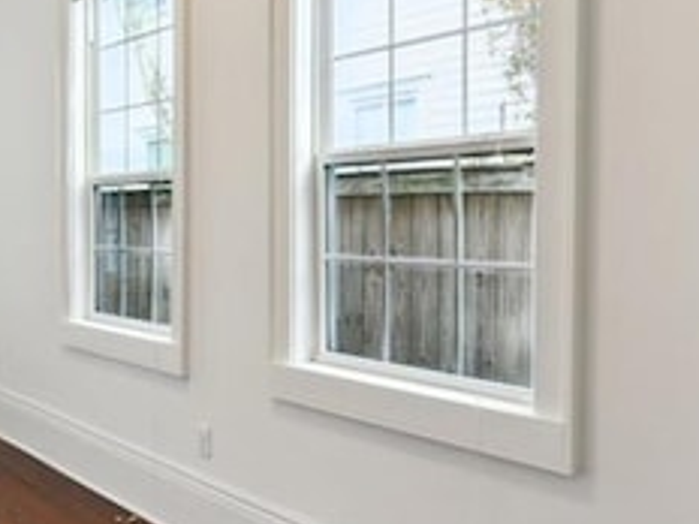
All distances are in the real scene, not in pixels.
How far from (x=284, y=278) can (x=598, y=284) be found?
3.25 feet

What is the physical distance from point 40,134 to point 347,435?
2334mm

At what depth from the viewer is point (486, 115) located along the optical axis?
225 centimetres

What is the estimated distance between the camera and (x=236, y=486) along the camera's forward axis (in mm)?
2807

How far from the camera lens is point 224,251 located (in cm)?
284

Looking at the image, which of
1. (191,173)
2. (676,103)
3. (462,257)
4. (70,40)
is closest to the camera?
(676,103)

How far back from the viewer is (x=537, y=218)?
204 cm

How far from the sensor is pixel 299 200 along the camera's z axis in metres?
2.62

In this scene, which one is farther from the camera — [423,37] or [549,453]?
[423,37]

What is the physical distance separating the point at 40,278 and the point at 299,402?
1895 millimetres

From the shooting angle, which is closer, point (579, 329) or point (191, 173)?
point (579, 329)

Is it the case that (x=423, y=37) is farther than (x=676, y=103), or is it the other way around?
(x=423, y=37)

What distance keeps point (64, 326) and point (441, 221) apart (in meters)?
2.02

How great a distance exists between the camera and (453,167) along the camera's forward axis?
2340 millimetres

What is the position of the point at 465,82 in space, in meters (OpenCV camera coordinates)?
(0.28, -0.47, 2.30)

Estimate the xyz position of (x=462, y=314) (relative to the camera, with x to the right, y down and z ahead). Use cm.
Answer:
(27, 14, 232)

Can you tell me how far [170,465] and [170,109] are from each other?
1.38 metres

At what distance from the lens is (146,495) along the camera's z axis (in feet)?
10.4

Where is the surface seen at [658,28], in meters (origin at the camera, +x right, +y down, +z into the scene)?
(0.60, -0.48, 1.88)

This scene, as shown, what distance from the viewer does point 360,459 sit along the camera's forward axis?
243 centimetres

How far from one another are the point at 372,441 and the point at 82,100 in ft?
7.19

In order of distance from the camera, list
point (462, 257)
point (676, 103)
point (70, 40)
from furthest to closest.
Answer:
1. point (70, 40)
2. point (462, 257)
3. point (676, 103)

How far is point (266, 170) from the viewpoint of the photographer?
106 inches
